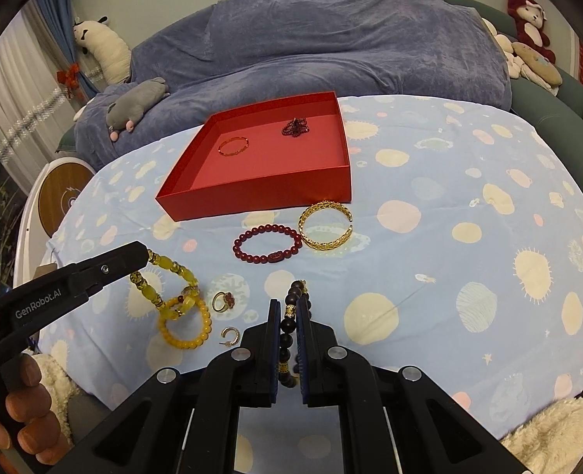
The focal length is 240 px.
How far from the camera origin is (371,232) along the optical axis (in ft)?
0.763

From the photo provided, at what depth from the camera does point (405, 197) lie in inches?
9.86

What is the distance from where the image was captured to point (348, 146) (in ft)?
1.083

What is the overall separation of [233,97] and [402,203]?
853mm

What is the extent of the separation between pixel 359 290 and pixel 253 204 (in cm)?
15.2

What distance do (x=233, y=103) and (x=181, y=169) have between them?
2.176 feet

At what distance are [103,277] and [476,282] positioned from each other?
0.286 metres

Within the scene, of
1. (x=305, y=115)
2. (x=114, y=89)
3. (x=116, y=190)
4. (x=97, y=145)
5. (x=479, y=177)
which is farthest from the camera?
(x=114, y=89)

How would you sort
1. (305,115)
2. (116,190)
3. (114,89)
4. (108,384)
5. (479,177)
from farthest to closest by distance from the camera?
(114,89) → (116,190) → (305,115) → (479,177) → (108,384)

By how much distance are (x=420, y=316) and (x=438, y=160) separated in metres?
0.223

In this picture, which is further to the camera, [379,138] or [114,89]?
[114,89]

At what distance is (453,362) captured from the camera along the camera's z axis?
140 millimetres

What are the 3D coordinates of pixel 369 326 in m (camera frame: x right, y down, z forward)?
(0.063, 0.071, 0.177)

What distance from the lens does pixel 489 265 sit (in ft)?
0.580

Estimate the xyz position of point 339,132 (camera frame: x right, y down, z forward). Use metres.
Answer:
(0.077, -0.169, 0.357)

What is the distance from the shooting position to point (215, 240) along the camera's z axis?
0.891 feet

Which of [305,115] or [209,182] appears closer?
[209,182]

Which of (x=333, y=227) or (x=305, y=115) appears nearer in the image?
(x=333, y=227)

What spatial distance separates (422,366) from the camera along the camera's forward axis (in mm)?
146

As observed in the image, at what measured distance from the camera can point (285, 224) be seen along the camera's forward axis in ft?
0.861

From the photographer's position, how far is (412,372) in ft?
0.205

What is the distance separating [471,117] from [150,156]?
72.4 centimetres

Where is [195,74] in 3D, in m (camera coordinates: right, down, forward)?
(-0.566, -0.984, 1.127)
